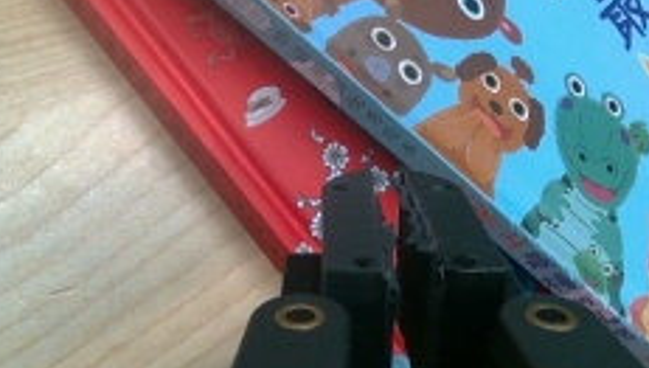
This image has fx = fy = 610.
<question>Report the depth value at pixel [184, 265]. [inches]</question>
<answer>5.3</answer>
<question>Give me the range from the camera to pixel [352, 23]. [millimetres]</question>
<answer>136</answer>
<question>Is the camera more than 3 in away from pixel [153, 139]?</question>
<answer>yes</answer>
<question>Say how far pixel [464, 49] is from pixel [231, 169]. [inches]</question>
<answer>2.7</answer>
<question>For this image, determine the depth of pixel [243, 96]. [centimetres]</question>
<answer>14.1</answer>
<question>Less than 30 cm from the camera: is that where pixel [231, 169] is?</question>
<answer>yes</answer>
